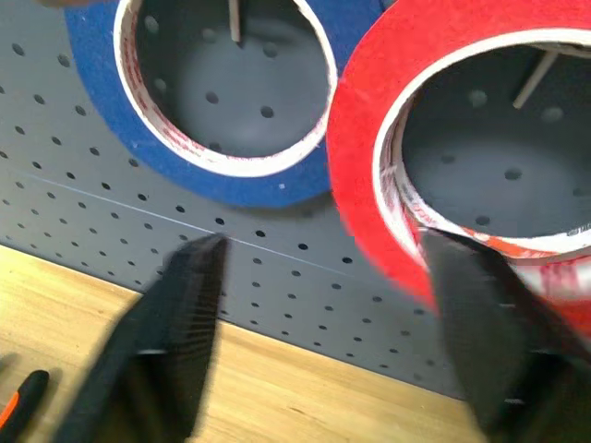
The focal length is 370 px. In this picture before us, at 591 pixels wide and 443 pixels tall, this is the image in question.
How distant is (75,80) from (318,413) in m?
0.25

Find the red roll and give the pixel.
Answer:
(368, 175)

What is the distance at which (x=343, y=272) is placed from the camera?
20.3 centimetres

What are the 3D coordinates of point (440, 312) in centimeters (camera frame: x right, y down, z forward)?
(3.8, 2.4, 9.3)

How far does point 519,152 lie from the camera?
0.423 feet

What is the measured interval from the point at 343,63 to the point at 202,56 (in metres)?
0.06

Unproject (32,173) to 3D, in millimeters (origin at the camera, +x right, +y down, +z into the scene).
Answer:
(-165, -30, 229)

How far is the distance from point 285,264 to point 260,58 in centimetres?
11.7

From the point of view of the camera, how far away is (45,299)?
287 millimetres

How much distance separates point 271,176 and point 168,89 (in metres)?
0.06

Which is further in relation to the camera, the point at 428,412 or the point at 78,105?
the point at 428,412

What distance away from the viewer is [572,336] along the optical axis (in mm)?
62

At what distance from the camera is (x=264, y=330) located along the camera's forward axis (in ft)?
0.91

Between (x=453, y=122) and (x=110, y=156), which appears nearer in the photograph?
(x=453, y=122)

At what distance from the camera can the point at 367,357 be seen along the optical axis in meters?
0.26

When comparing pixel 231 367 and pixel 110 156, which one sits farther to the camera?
pixel 231 367

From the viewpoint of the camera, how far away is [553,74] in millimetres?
110

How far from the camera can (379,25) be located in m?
0.10
